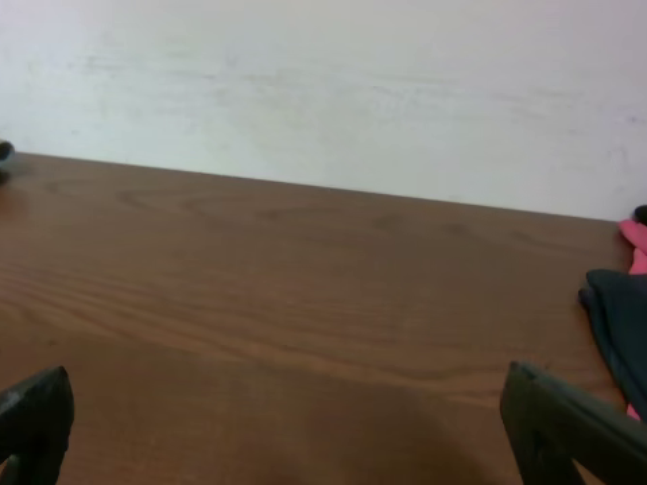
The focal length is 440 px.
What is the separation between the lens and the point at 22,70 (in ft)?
1.90

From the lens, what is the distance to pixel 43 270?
0.40m

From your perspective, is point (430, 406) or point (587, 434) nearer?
point (587, 434)

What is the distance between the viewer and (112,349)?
0.32 meters

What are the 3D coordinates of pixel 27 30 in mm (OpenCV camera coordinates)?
(-401, -288, 552)

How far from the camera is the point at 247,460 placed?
256mm

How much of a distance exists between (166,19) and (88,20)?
0.11 m

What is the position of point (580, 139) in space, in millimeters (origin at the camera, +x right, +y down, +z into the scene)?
(299, -121, 538)

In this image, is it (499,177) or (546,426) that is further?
(499,177)

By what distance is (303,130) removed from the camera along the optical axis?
56.8cm

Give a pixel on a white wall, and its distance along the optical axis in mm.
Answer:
(301, 81), 540 mm

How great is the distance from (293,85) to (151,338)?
0.36 metres

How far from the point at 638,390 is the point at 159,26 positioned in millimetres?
606

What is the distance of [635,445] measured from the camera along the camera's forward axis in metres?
0.07

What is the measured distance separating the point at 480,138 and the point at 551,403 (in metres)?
0.52

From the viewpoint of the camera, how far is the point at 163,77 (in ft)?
1.83

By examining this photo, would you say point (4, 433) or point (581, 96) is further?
point (581, 96)

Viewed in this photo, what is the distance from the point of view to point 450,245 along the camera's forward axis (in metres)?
0.50
